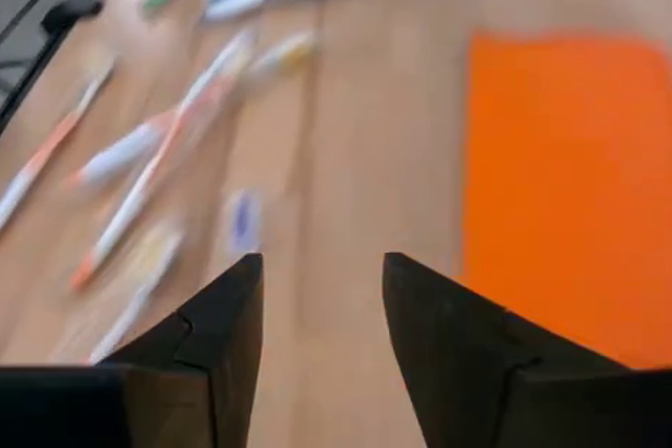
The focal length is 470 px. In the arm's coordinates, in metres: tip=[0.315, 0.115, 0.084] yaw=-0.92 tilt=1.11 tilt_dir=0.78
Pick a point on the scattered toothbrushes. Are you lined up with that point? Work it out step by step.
Scattered toothbrushes: pixel (161, 162)
Where the gripper would land if lowered straight down: (364, 394)
Offset right in the image ≈ -0.101 m
Offset up in the image ≈ 0.138 m
Image right, in the arm's axes = (cos(yaw), sin(yaw)) = (cos(-0.92), sin(-0.92)) = (0.606, -0.796)
Image up, in the arm's axes = (-sin(yaw), cos(yaw)) = (0.796, 0.606)
Move = offset right · image right + offset up · image up = -0.101 · (0.606, -0.796) + 0.138 · (0.796, 0.606) = (0.049, 0.164) m
New position = tip + move = (0.315, 0.115) + (0.049, 0.164) = (0.364, 0.279) m
Distance to move = √(0.049² + 0.164²) = 0.171 m
Lined up (within 0.02 m)? 0.171 ≥ 0.02, so no
